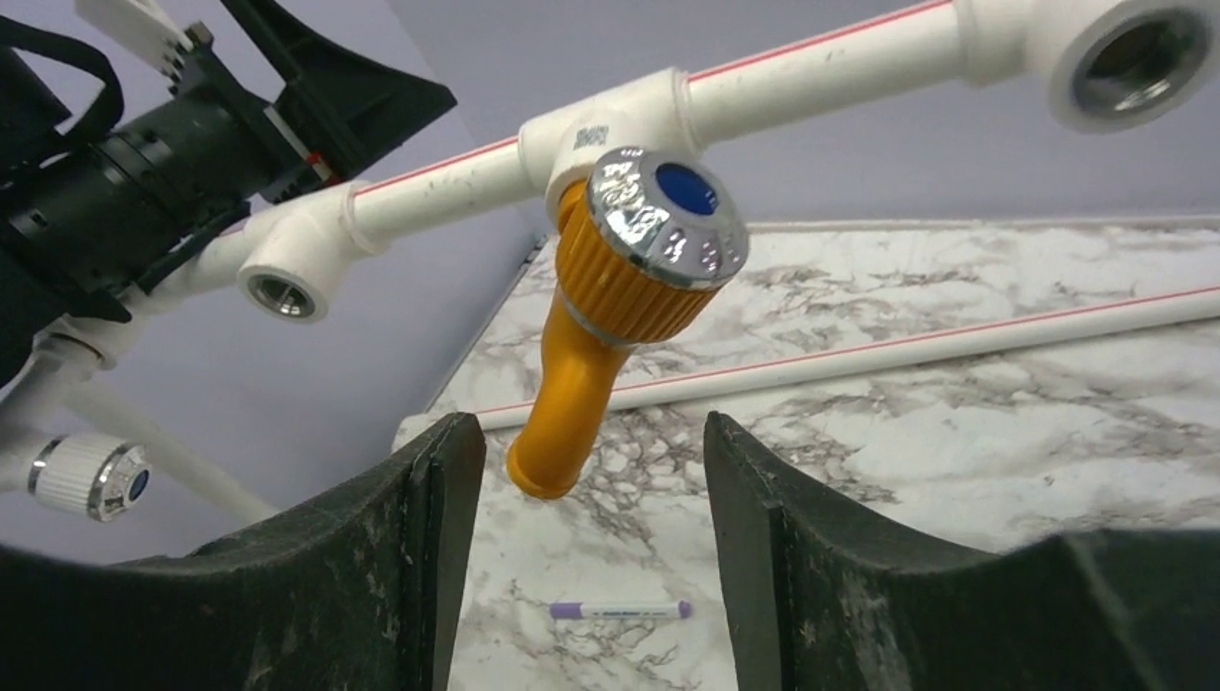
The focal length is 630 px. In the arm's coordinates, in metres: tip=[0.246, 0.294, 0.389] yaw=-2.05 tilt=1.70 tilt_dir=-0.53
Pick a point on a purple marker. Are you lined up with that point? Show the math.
Purple marker: pixel (619, 612)
Spot straight below the gripper: below the picture
Error right in the picture ≈ -0.144 m
Error up in the picture ≈ 0.136 m
Picture right, in the arm's axes = (cos(yaw), sin(yaw)) = (cos(-2.05), sin(-2.05)) = (-0.461, -0.887)
Picture up, in the arm's axes = (-sin(yaw), cos(yaw)) = (0.887, -0.461)
Move = error right · picture right + error up · picture up = -0.144 · (-0.461, -0.887) + 0.136 · (0.887, -0.461) = (0.187, 0.065) m
New position = tip + move = (0.246, 0.294) + (0.187, 0.065) = (0.433, 0.359) m
Distance to move = √(0.187² + 0.065²) = 0.198 m
Lined up (within 0.02 m)? 0.198 ≥ 0.02, so no
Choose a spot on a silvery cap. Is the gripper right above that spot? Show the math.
Silvery cap: pixel (89, 480)
Spot straight below the gripper: below the picture
Error right in the picture ≈ -0.258 m
Error up in the picture ≈ 0.069 m
Picture right, in the arm's axes = (cos(yaw), sin(yaw)) = (cos(-2.05), sin(-2.05)) = (-0.461, -0.887)
Picture up, in the arm's axes = (-sin(yaw), cos(yaw)) = (0.887, -0.461)
Move = error right · picture right + error up · picture up = -0.258 · (-0.461, -0.887) + 0.069 · (0.887, -0.461) = (0.180, 0.197) m
New position = tip + move = (0.246, 0.294) + (0.180, 0.197) = (0.426, 0.491) m
Distance to move = √(0.180² + 0.197²) = 0.267 m
Lined up (within 0.02 m)? 0.267 ≥ 0.02, so no
